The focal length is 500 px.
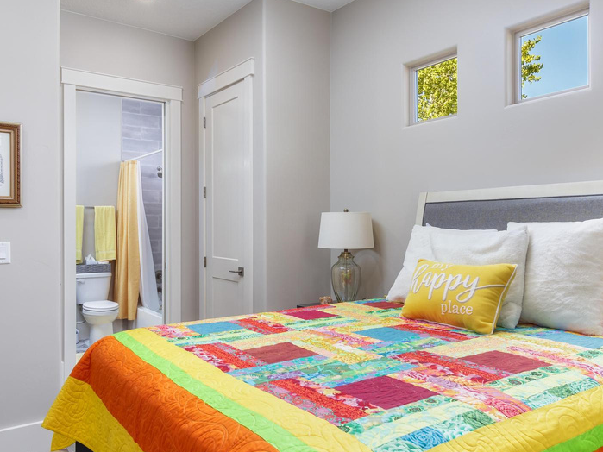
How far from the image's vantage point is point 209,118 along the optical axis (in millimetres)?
4152

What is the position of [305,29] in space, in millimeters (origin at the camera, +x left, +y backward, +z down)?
(-27, -3779, -1449)

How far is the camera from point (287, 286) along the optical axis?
3.63m

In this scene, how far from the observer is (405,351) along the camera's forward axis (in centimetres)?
163

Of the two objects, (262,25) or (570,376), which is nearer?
(570,376)

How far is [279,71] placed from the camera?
3.60m

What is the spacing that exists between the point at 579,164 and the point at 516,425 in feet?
5.91

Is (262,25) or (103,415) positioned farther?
(262,25)

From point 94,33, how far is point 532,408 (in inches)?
153

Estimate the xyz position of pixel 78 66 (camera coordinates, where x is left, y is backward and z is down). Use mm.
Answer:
(1678, -3750, -1191)

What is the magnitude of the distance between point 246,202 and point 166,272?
42.2 inches

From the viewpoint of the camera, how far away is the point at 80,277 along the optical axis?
203 inches

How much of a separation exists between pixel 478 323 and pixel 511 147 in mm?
1225

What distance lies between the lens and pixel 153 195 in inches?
225

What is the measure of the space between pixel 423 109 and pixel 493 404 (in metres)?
2.51

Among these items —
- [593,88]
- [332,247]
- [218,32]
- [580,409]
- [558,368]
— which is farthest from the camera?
[218,32]

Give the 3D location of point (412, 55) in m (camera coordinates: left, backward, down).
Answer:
(-0.71, -3.29, -1.09)

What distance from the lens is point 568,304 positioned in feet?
6.42

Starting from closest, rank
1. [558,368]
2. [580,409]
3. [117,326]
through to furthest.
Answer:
[580,409] → [558,368] → [117,326]

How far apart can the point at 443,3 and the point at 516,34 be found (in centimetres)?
52

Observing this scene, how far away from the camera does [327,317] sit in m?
2.24

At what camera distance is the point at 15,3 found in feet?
8.07

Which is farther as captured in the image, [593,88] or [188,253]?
[188,253]
